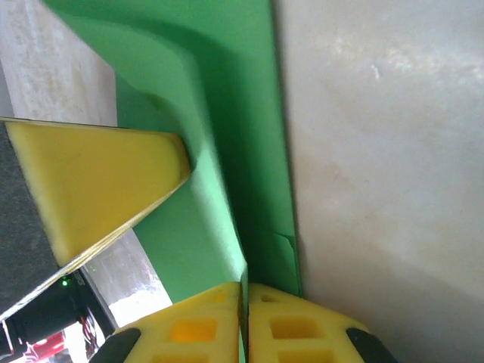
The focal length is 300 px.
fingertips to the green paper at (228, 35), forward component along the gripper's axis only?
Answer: 1.3 cm
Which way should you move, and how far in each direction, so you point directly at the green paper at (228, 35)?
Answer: left 0.4 cm and up 7.4 cm
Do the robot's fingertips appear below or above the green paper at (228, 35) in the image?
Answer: below
